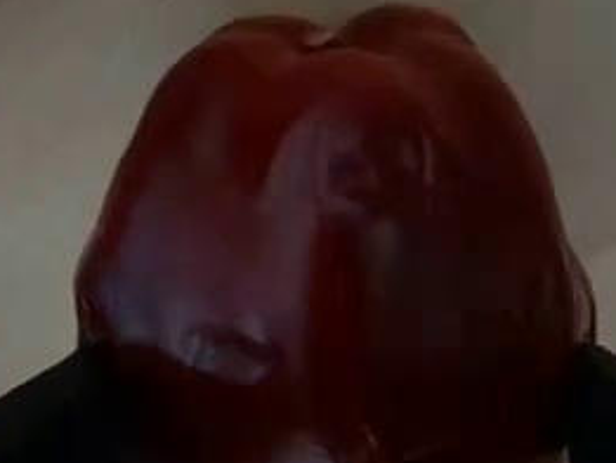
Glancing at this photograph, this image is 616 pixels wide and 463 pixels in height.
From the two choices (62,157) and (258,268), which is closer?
(258,268)

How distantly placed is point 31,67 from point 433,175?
0.340 feet

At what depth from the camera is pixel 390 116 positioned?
8.7 centimetres

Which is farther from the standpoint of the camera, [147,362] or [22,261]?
[22,261]

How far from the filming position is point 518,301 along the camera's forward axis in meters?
0.096

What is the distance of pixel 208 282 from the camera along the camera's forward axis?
0.300 ft

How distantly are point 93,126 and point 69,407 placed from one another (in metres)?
0.096

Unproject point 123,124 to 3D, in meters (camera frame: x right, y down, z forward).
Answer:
(-0.040, -0.023, 0.165)

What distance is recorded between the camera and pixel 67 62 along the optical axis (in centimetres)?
15.6

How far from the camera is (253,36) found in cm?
9.9

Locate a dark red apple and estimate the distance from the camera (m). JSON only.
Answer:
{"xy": [329, 291], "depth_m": 0.086}

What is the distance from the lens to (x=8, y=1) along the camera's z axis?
148mm

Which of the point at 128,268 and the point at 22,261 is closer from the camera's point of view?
the point at 128,268

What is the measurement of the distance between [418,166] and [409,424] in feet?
0.100

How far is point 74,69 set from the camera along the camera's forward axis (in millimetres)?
157

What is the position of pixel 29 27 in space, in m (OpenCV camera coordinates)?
(-0.056, -0.041, 0.151)

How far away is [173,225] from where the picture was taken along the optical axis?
0.094m

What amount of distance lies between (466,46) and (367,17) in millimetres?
14
